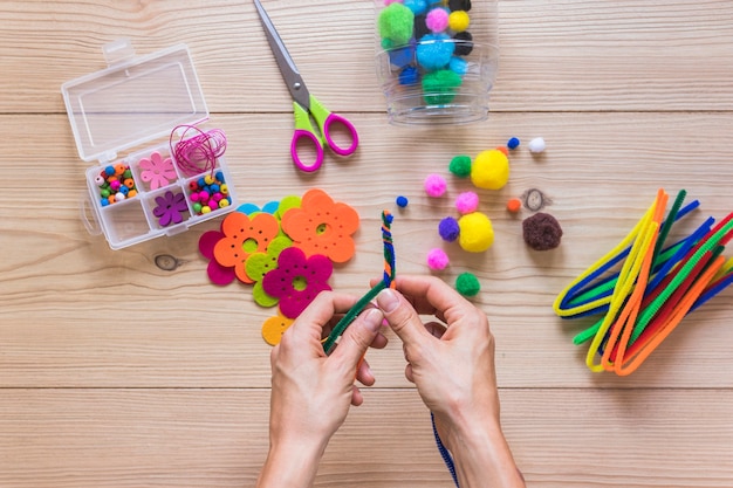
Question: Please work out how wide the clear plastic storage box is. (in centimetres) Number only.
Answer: 11.2

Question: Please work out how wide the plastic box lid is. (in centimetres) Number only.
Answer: 12.6

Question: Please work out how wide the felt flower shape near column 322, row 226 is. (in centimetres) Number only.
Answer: 6.9

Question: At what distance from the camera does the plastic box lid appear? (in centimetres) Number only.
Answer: 82.8

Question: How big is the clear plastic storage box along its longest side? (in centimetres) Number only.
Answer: 18.5

